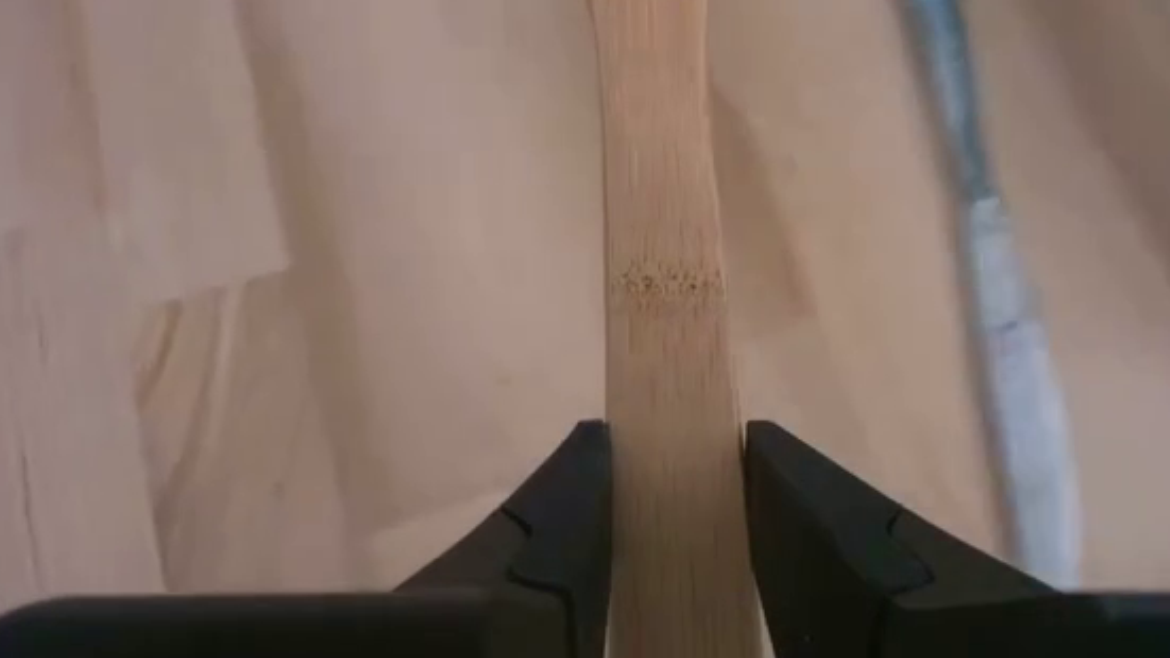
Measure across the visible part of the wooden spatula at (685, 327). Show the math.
Actual span ≈ 1.9 cm
Opposite edges: (606, 332), (729, 325)
Span in pixels = √((729 − 606)² + (332 − 325)²) = 123 px
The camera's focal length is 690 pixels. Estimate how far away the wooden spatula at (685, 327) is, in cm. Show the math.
Distance from the camera = focal length × actual span ÷ span in pixels = 690 × 1.9 ÷ 123 = 10.7 cm
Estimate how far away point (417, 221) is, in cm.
19.9
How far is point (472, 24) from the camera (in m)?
0.22
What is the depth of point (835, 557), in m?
0.07
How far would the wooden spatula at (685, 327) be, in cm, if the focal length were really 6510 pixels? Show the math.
Distance from the camera = focal length × actual span ÷ span in pixels = 6510 × 1.9 ÷ 123 = 100.6 cm
